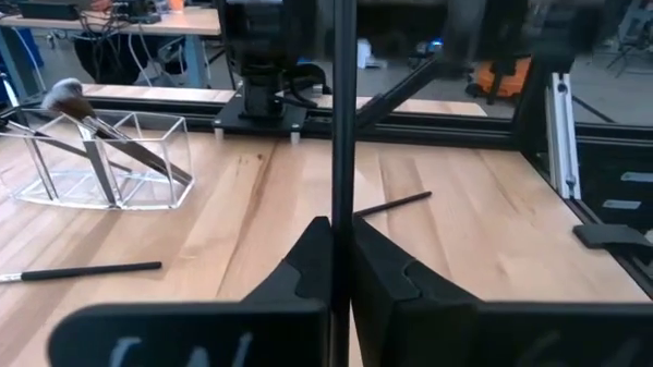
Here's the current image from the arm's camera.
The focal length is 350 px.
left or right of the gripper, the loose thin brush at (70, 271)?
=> left
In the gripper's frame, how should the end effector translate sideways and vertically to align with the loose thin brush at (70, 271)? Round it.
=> left: 8 inches, down: 5 inches
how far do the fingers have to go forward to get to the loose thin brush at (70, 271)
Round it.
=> 6 inches
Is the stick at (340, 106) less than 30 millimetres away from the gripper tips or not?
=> no
